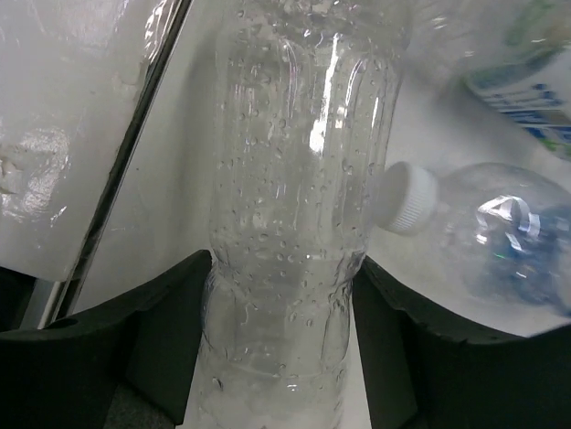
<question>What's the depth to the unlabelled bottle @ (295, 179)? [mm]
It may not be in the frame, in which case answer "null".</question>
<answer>127 mm</answer>
